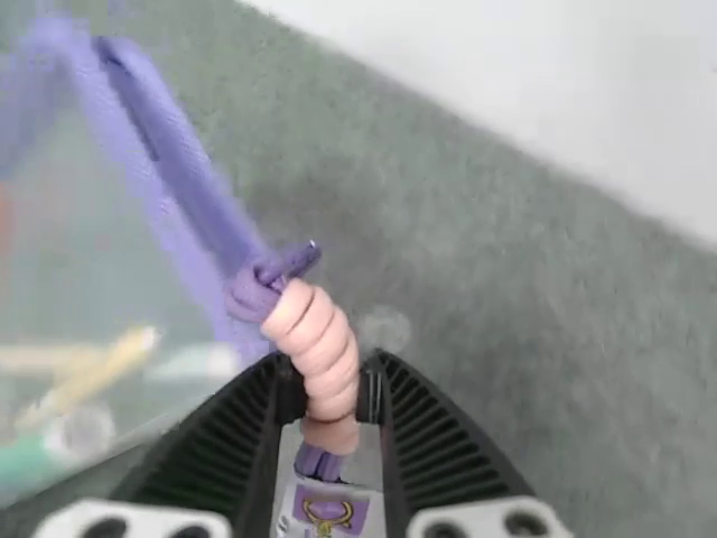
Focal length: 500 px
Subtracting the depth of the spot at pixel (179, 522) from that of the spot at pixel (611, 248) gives 32.3 centimeters.
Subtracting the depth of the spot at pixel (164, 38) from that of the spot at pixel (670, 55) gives -7.0 centimeters.
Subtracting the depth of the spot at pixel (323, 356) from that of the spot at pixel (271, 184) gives 23.3 centimeters.
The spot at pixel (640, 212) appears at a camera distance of 40.4 centimeters.
